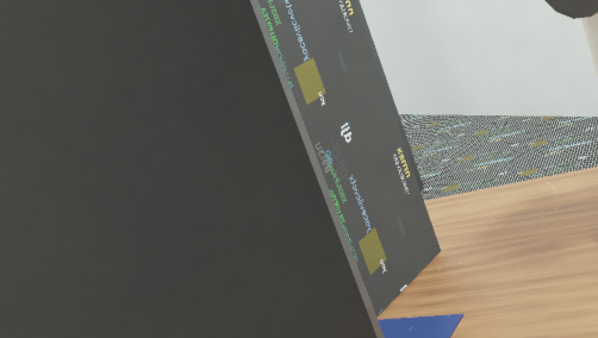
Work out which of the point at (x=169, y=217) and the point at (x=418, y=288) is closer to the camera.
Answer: point at (x=169, y=217)
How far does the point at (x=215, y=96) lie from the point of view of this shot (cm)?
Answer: 22.6
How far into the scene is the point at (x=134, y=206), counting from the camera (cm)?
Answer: 23.9
